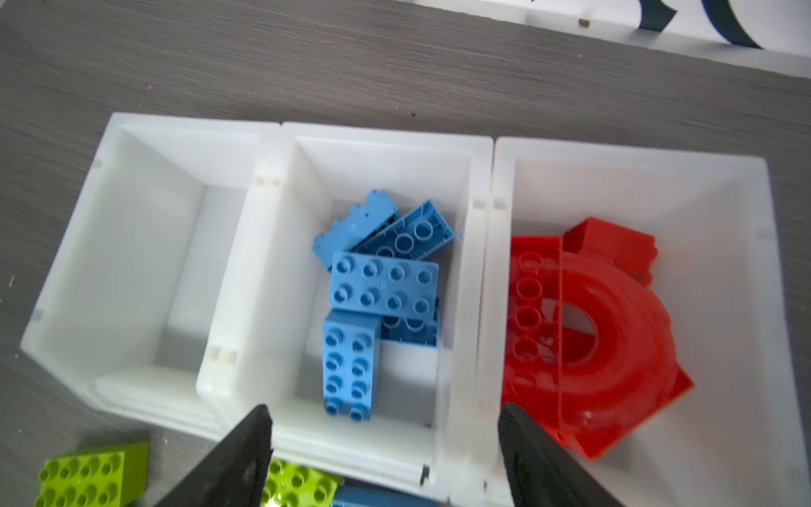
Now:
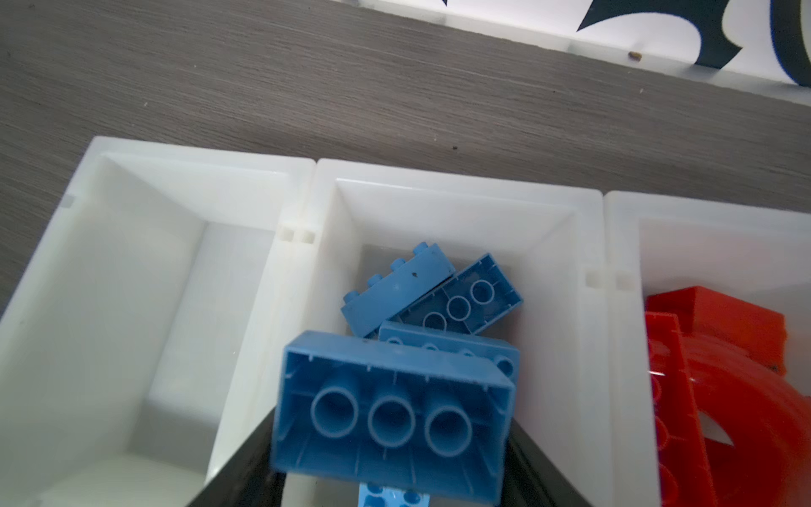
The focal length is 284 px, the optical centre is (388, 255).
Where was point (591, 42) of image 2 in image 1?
[545, 11]
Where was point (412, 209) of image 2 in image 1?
[357, 161]
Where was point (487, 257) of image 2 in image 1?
[428, 203]
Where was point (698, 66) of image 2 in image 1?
[642, 30]
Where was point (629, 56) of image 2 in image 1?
[579, 23]
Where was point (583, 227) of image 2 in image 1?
[475, 166]
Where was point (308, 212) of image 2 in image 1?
[275, 164]
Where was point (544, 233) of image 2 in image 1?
[459, 176]
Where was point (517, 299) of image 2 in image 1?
[450, 235]
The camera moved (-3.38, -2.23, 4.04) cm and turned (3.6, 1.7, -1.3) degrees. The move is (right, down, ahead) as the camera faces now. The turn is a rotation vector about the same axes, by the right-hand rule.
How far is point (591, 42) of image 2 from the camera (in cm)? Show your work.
Same point in image 1: (545, 11)
Lens distortion: small, but non-square pixels can throw off triangulation
Depth by eye ≈ 25.7 cm
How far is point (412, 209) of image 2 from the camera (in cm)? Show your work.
Same point in image 1: (357, 161)
Lens distortion: small
Without the rotation = (357, 161) rotated by (-3.6, -1.7, 1.3) degrees = (351, 179)
Disparity in x = 351 − 412 = -61 px
Pixels from centre = 351 − 388 = -37 px
Depth = (focal length × move right − pixels from centre × move ahead) ÷ disparity = (284 × (-3.38) − (-37) × 4.04) ÷ (-61) = (-959.92 − (-149.48)) ÷ (-61) = -810.44 ÷ (-61) = 13.3 cm
